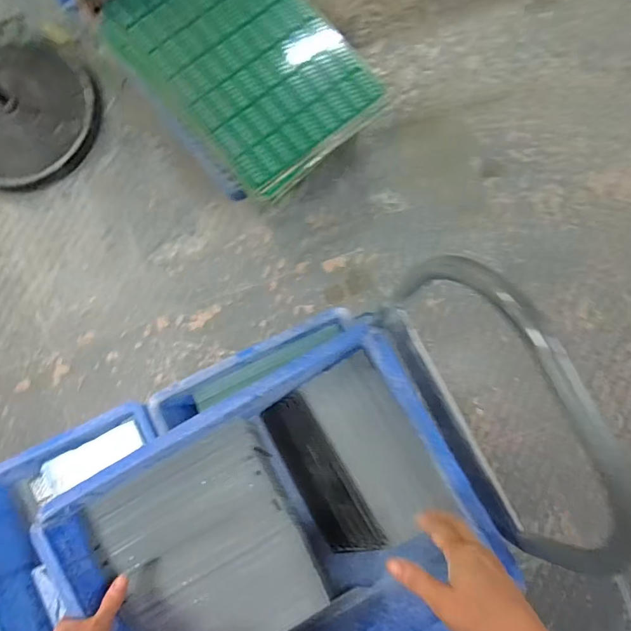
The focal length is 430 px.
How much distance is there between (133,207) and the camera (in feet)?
4.084

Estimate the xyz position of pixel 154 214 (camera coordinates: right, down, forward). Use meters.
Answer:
(-0.452, -0.273, 1.239)

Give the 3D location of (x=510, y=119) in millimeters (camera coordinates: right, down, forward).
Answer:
(556, -550, 1287)

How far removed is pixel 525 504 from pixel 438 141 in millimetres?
1002

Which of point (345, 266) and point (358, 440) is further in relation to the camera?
point (345, 266)

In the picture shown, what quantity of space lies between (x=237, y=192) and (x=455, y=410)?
781 millimetres

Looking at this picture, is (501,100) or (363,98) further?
(501,100)

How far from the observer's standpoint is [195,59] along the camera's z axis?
1116mm

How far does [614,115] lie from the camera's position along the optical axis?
122.6 cm

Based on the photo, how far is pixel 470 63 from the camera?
1260mm

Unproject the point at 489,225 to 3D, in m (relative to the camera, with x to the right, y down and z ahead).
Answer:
(0.478, -0.241, 1.216)

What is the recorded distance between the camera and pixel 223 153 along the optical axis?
1.068 metres

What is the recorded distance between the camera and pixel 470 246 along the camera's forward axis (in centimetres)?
118.8

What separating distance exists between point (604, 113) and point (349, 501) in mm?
1278

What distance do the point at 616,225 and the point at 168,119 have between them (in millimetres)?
1213

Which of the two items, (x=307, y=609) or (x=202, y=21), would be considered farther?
(x=202, y=21)

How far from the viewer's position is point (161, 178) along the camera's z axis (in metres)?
1.271

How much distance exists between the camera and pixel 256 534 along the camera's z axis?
1.701ft

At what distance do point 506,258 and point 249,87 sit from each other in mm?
782

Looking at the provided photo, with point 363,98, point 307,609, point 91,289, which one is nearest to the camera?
point 307,609

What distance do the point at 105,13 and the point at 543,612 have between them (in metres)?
1.865

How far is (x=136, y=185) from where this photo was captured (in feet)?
4.139

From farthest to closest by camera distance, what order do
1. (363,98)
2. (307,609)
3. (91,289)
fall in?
1. (91,289)
2. (363,98)
3. (307,609)
